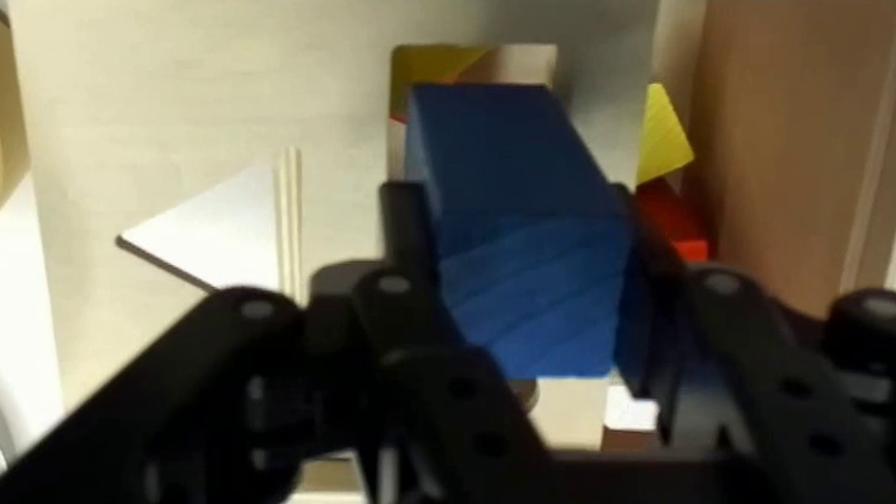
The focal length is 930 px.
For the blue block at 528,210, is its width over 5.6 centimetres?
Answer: no
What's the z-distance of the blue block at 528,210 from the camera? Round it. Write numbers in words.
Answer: fourteen centimetres
